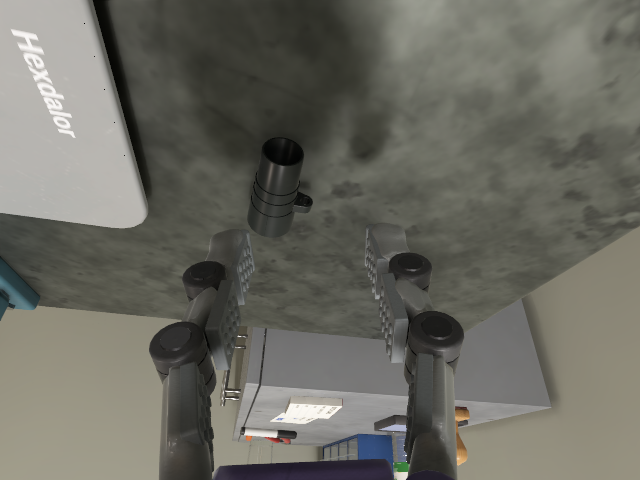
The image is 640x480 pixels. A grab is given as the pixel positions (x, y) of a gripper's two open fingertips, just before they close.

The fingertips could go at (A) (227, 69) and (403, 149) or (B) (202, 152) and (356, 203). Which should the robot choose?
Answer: B

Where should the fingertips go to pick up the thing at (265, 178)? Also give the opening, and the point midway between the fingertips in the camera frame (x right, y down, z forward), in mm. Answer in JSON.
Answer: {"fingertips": [[230, 170], [335, 192]], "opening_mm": 51, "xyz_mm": [-17, -28, 181]}

